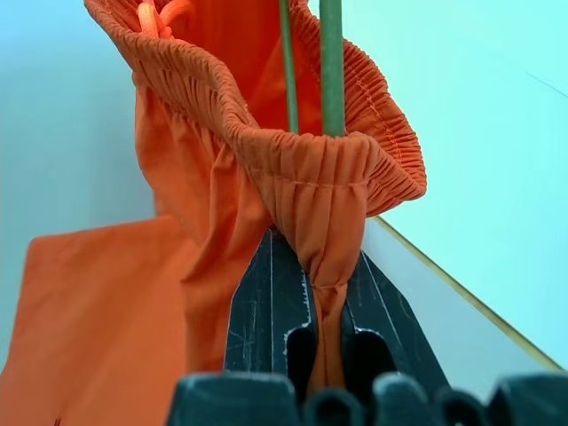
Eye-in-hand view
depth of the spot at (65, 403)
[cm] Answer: 19.1 centimetres
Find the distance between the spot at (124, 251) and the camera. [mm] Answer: 237 millimetres
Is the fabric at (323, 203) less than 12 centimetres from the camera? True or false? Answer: true
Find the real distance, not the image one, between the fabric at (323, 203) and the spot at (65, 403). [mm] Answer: 209 millimetres
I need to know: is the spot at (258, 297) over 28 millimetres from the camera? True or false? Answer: true
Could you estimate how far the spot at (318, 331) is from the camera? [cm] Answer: 6.5 centimetres
